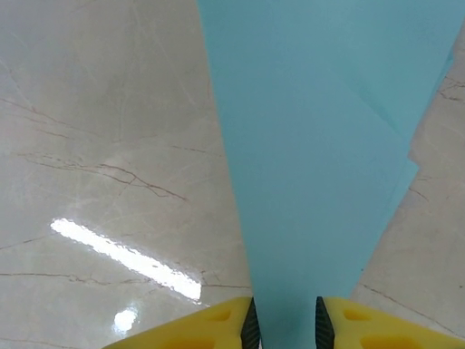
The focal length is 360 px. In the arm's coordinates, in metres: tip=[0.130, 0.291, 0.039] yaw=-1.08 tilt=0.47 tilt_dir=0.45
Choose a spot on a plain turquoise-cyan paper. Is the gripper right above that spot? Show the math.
Plain turquoise-cyan paper: pixel (317, 134)
Going straight down, the gripper lands at: (285, 281)
Gap right in the picture ≈ 0.013 m
Gap up in the picture ≈ 0.051 m
Picture right, in the arm's axes = (cos(yaw), sin(yaw)) = (cos(-1.08), sin(-1.08)) = (0.471, -0.882)
Picture up, in the arm's axes = (-sin(yaw), cos(yaw)) = (0.882, 0.471)
Move = gap right × picture right + gap up × picture up = 0.013 × (0.471, -0.882) + 0.051 × (0.882, 0.471) = (0.051, 0.013) m
Target = tip + move = (0.130, 0.291) + (0.051, 0.013) = (0.181, 0.304) m
Distance to move = √(0.051² + 0.013²) = 0.053 m
Lined up (within 0.02 m)? 0.053 ≥ 0.02, so no
